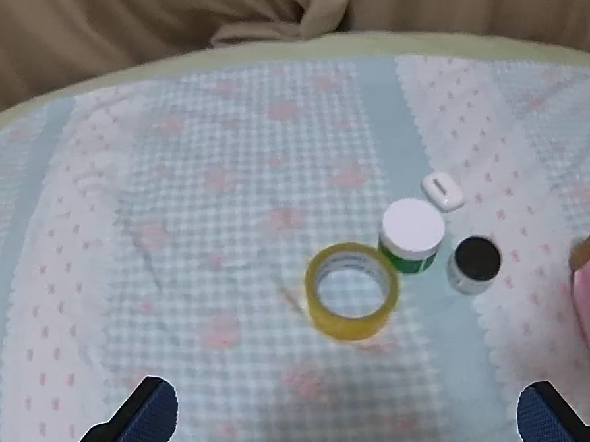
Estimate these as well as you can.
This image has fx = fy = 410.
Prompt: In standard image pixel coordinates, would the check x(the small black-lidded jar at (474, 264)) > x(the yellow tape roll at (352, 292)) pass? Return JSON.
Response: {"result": "yes"}

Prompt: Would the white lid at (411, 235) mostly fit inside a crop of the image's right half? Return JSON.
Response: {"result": "yes"}

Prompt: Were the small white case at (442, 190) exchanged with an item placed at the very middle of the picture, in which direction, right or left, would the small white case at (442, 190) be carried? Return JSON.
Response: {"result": "left"}

